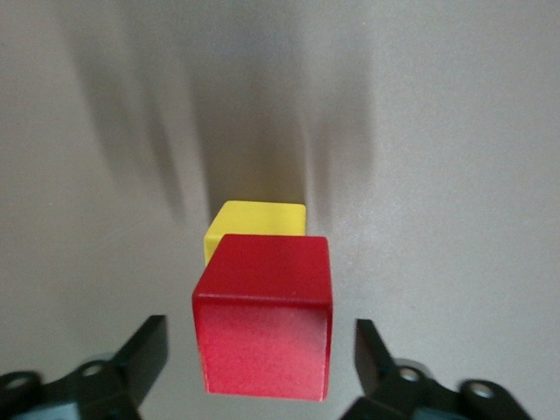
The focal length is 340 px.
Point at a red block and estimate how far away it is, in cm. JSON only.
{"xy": [263, 293], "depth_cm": 12.3}
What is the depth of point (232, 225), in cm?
17.4
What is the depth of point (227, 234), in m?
0.160
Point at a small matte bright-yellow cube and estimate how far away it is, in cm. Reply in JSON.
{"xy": [243, 218], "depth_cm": 18.3}
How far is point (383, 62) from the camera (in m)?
0.174
